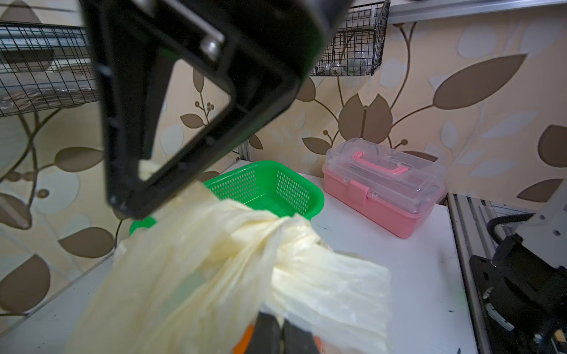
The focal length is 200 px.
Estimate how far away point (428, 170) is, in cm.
43.1
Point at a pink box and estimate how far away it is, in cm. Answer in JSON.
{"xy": [388, 183], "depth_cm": 43.5}
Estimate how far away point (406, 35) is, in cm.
45.2
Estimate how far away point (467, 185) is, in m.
0.528
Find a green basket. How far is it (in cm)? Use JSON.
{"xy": [262, 185], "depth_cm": 59.3}
